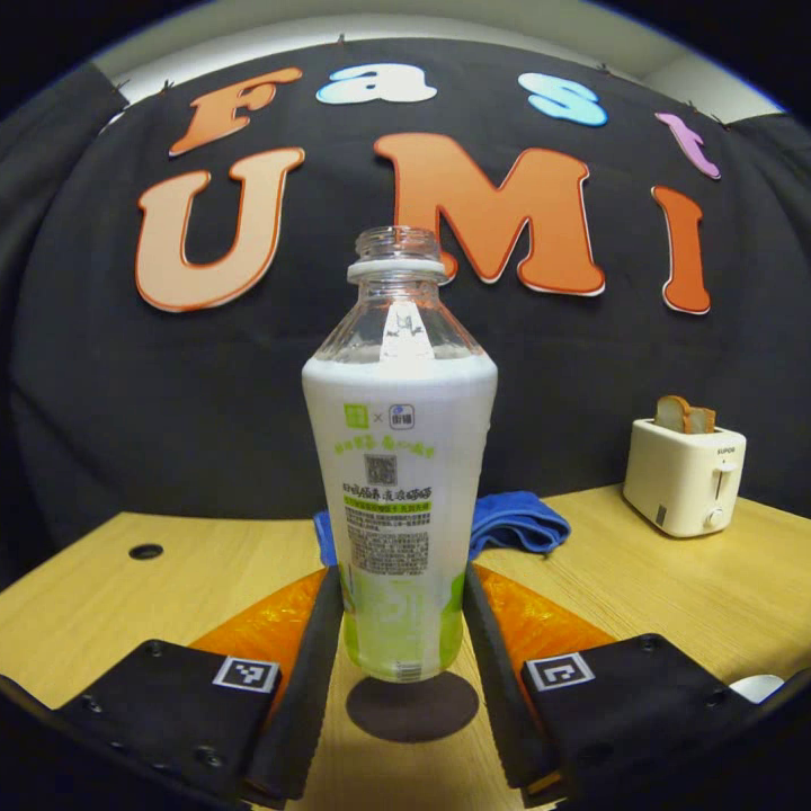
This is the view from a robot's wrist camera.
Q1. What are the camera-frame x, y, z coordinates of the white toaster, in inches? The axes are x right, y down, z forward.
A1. (15.3, 3.3, 14.3)

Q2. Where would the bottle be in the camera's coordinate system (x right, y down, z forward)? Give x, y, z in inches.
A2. (0.0, -0.4, 3.4)

